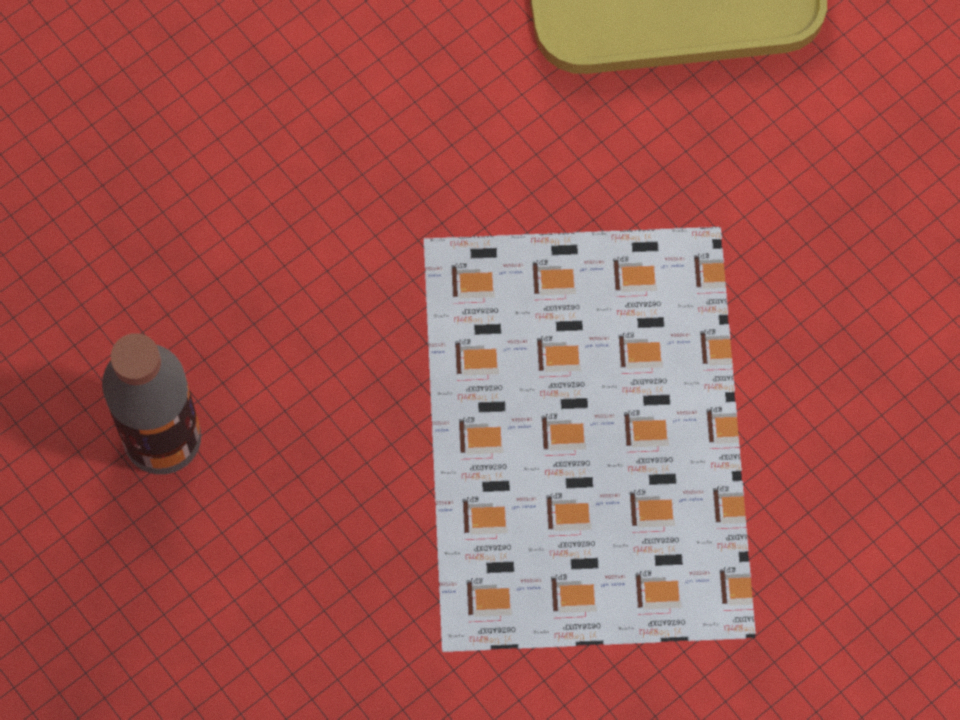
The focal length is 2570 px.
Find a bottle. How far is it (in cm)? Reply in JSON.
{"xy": [151, 405], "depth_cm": 163.4}
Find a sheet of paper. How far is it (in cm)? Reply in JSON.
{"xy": [585, 440], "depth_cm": 176.7}
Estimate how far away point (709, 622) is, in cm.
172.6
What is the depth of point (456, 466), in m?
1.76
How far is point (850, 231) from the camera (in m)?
1.82
